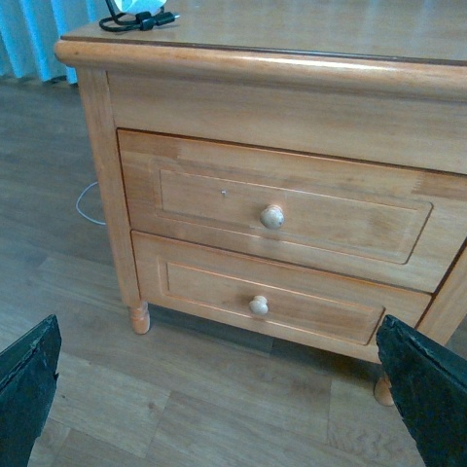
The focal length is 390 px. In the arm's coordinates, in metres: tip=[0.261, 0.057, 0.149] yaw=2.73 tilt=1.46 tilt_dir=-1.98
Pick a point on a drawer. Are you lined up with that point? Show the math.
Drawer: at (387, 224)
Where the gripper would land if lowered straight down: below the image
Offset right in the image ≈ 0.199 m
Offset up in the image ≈ 0.260 m
Image right, in the arm's axes = (cos(yaw), sin(yaw)) = (cos(2.73), sin(2.73)) = (-0.916, 0.400)
Image up, in the arm's axes = (-sin(yaw), cos(yaw)) = (-0.400, -0.916)
Move = offset right × image right + offset up × image up = 0.199 × (-0.916, 0.400) + 0.260 × (-0.400, -0.916) = (-0.286, -0.159) m
Goal = tip + move = (0.261, 0.057) + (-0.286, -0.159) = (-0.025, -0.102) m
Length of the move = √((-0.286)² + (-0.159)²) = 0.327 m
Lined up (within 0.02 m)? 0.327 ≥ 0.02, so no
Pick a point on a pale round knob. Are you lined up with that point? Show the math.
Pale round knob: at (272, 218)
Where the gripper would land if lowered straight down: below the image
Offset right in the image ≈ 0.086 m
Offset up in the image ≈ 0.283 m
Image right, in the arm's axes = (cos(yaw), sin(yaw)) = (cos(2.73), sin(2.73)) = (-0.916, 0.400)
Image up, in the arm's axes = (-sin(yaw), cos(yaw)) = (-0.400, -0.916)
Move = offset right × image right + offset up × image up = 0.086 × (-0.916, 0.400) + 0.283 × (-0.400, -0.916) = (-0.192, -0.225) m
Goal = tip + move = (0.261, 0.057) + (-0.192, -0.225) = (0.069, -0.168) m
Length of the move = √((-0.192)² + (-0.225)²) = 0.296 m
Lined up (within 0.02 m)? 0.296 ≥ 0.02, so no
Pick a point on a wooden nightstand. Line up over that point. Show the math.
Wooden nightstand: at (292, 151)
Where the gripper would land if lowered straight down: below the image
Offset right in the image ≈ 0.100 m
Offset up in the image ≈ 0.293 m
Image right, in the arm's axes = (cos(yaw), sin(yaw)) = (cos(2.73), sin(2.73)) = (-0.916, 0.400)
Image up, in the arm's axes = (-sin(yaw), cos(yaw)) = (-0.400, -0.916)
Move = offset right × image right + offset up × image up = 0.100 × (-0.916, 0.400) + 0.293 × (-0.400, -0.916) = (-0.209, -0.228) m
Goal = tip + move = (0.261, 0.057) + (-0.209, -0.228) = (0.052, -0.171) m
Length of the move = √((-0.209)² + (-0.228)²) = 0.309 m
Lined up before the move (within 0.02 m)? 0.309 ≥ 0.02, so no
